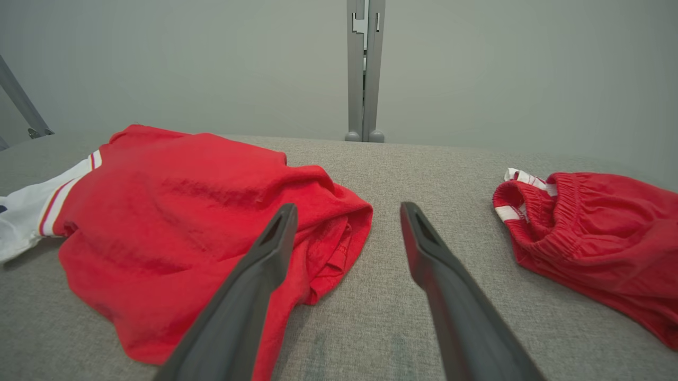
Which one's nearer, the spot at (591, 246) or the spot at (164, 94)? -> That's the spot at (591, 246).
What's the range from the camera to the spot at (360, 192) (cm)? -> 25.5 centimeters or so.
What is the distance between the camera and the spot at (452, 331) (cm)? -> 6.4 centimeters, roughly.
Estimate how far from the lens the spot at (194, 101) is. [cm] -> Its depth is about 61.6 centimeters.
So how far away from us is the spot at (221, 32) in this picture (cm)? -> 52.4 centimeters.
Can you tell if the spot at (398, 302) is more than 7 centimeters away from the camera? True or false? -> True.
